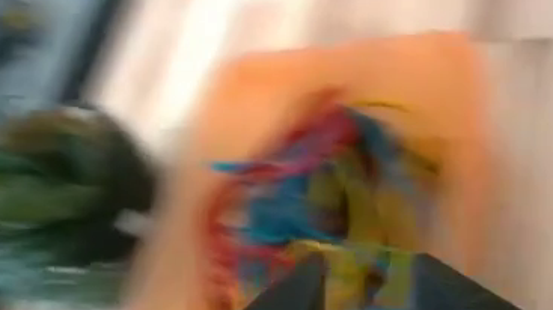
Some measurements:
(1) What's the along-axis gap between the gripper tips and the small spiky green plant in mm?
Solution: around 114 millimetres
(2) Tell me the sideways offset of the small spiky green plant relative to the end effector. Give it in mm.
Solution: left: 148 millimetres
